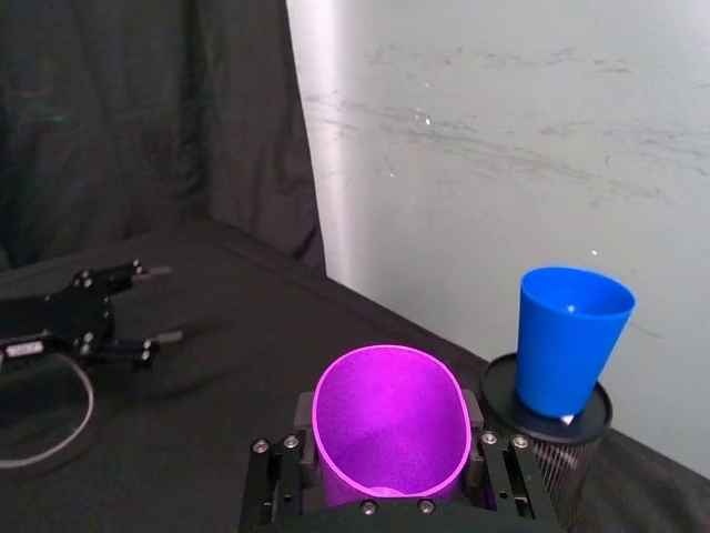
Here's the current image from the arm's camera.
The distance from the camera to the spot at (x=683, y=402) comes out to 58.6cm.
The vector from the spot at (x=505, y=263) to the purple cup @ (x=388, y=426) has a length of 61.0cm.
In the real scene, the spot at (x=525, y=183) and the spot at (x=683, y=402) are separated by 36.9cm, point to point.
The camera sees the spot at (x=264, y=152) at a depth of 86.8cm.
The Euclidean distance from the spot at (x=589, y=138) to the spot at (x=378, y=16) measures 43.1cm.
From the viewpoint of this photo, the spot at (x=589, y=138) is 56.8cm away.
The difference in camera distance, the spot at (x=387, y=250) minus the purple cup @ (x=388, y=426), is 77.7cm.
